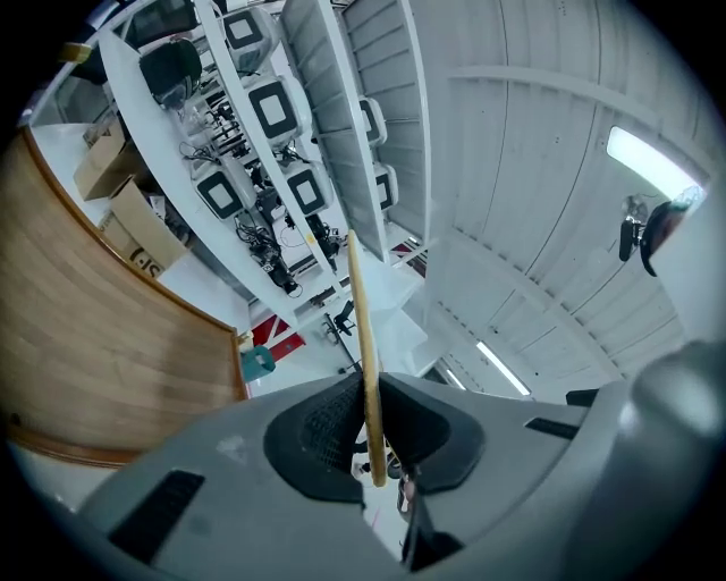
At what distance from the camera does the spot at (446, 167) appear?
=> 160.1 centimeters.
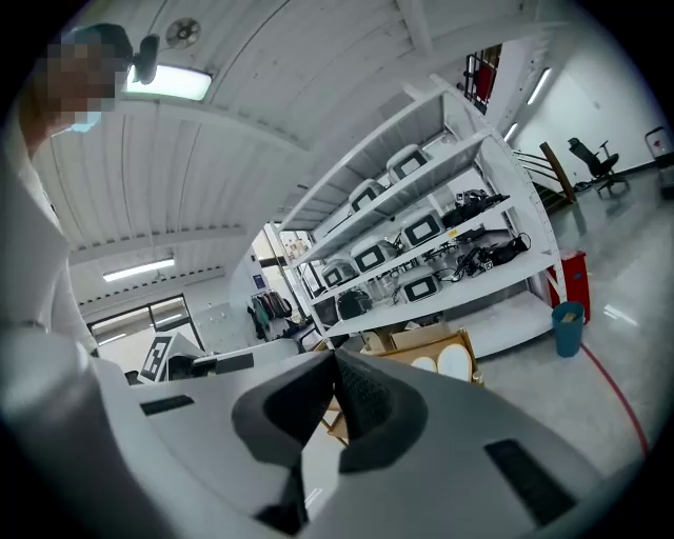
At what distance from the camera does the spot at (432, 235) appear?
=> 103.1 centimeters.
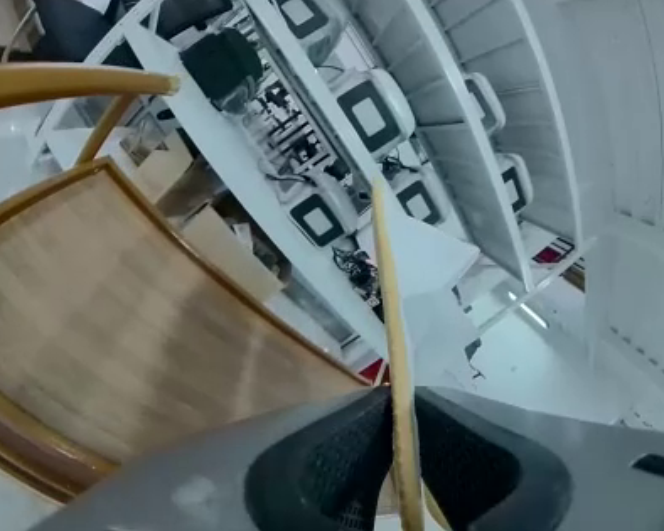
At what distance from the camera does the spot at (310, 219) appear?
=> 108.6 centimeters.
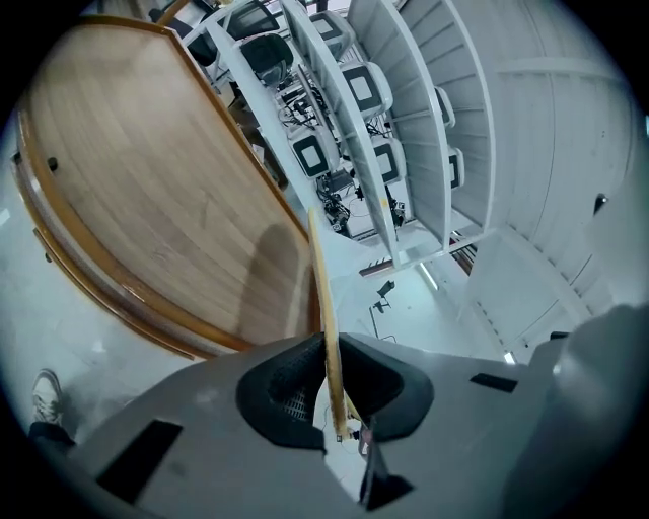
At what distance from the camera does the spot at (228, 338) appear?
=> 11.3 centimeters.
